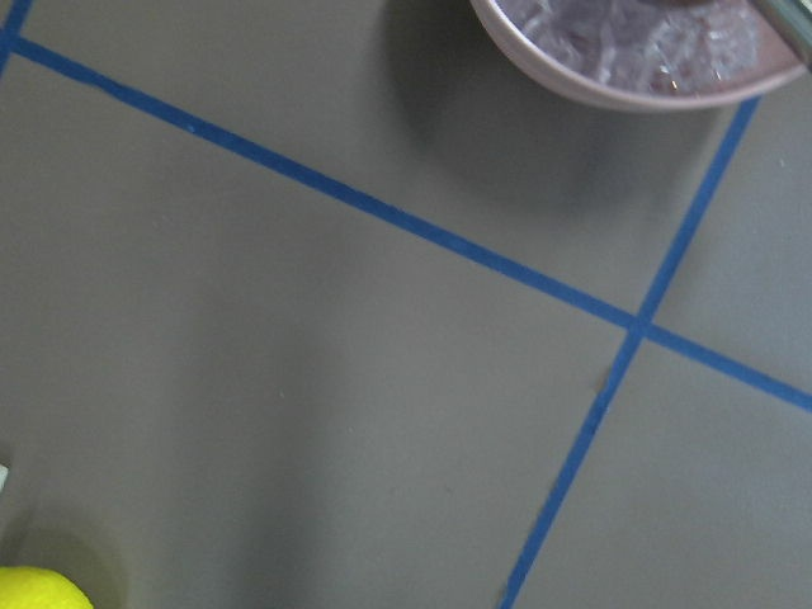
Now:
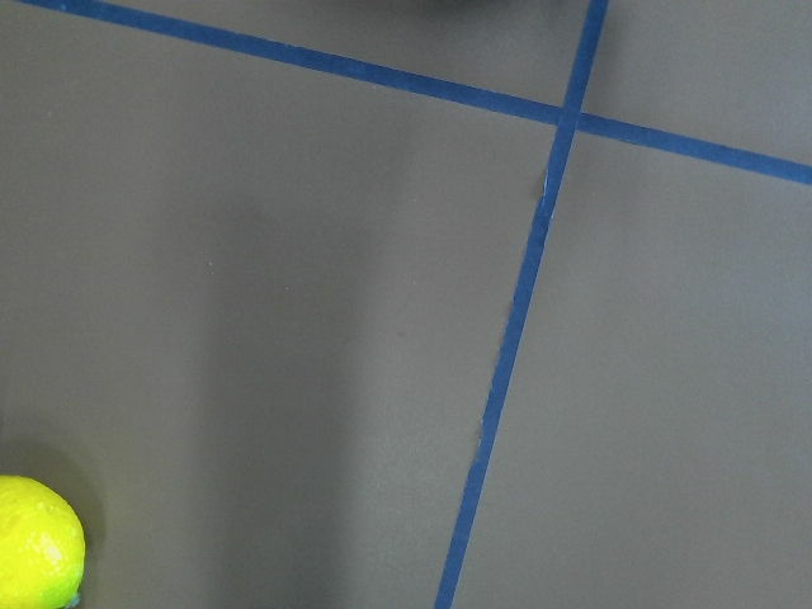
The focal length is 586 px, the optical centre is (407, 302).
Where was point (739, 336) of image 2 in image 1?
[746, 541]
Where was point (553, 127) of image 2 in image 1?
[624, 331]
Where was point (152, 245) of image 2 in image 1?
[231, 367]
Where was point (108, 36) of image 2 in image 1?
[230, 164]
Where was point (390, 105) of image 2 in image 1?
[482, 283]
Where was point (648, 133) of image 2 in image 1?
[705, 352]
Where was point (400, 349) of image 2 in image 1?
[446, 504]
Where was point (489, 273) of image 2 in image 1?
[541, 449]
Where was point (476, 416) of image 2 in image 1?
[503, 576]
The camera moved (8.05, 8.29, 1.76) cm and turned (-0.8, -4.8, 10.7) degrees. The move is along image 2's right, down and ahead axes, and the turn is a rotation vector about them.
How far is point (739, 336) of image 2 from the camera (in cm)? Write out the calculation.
Same point in image 1: (746, 541)
Lens distortion: small
Corrected for the turn = (746, 541) rotated by (0.8, 4.8, -10.7) degrees = (854, 470)
Parallax in y = 470 - 336 = 134 px
Pixels from centre = 470 - 302 = 168 px
Depth = (focal length × move down - pixels from centre × move ahead) / parallax = (586 × 8.29 - 168 × 1.76) / 134 = (4857.94 - 295.68) / 134 = 4562.26 / 134 = 34.0 cm
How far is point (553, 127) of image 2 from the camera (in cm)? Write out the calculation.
Same point in image 1: (624, 331)
Lens distortion: small
Corrected for the turn = (624, 331) rotated by (0.8, 4.8, -10.7) degrees = (682, 277)
Parallax in y = 277 - 127 = 150 px
Pixels from centre = 277 - 302 = -25 px
Depth = (focal length × move down - pixels from centre × move ahead) / parallax = (586 × 8.29 - (-25) × 1.76) / 150 = (4857.94 - (-44)) / 150 = 4901.94 / 150 = 32.7 cm
